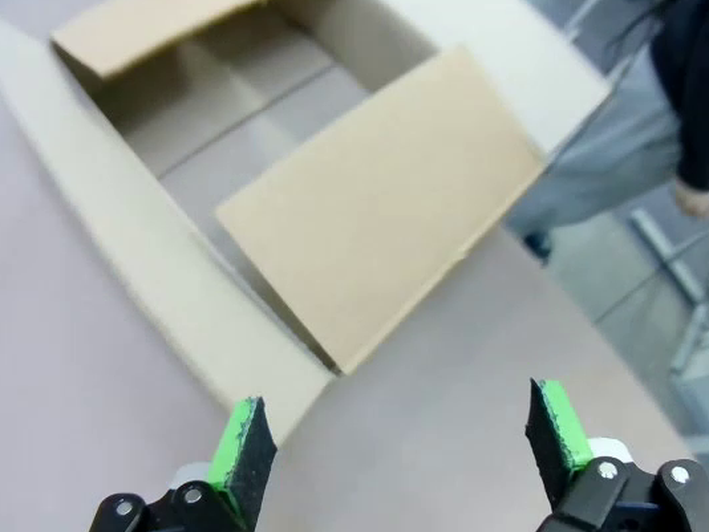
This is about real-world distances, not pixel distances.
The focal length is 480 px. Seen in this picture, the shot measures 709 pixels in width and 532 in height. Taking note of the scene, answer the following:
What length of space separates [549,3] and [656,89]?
1773mm

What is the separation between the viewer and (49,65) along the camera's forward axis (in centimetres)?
29.7

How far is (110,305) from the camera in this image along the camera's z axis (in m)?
0.363

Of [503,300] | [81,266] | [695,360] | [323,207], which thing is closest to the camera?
[323,207]

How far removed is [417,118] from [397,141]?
26 mm

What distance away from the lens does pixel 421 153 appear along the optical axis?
1.054 feet

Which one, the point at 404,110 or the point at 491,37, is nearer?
the point at 404,110

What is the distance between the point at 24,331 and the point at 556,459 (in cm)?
40.0

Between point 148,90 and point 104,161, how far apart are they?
0.625 feet

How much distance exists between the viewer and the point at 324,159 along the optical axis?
0.954 ft

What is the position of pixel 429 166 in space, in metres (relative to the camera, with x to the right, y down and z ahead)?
(0.051, -0.068, 0.323)

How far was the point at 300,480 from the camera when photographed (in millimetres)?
354

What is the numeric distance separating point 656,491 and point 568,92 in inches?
15.22

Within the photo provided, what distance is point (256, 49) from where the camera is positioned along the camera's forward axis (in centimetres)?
48.0

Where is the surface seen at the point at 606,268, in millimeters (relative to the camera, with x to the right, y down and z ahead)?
(909, 2, 1592)

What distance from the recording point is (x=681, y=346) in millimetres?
1558

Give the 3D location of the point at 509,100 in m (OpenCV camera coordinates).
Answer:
(0.128, -0.141, 0.377)

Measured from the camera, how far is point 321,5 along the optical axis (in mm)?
446

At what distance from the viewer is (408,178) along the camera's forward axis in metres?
0.314

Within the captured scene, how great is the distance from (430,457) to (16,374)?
14.05 inches

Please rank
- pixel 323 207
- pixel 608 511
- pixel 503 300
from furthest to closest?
pixel 503 300 → pixel 323 207 → pixel 608 511

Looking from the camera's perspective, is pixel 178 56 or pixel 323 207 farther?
pixel 178 56

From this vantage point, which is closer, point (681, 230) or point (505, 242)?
point (505, 242)
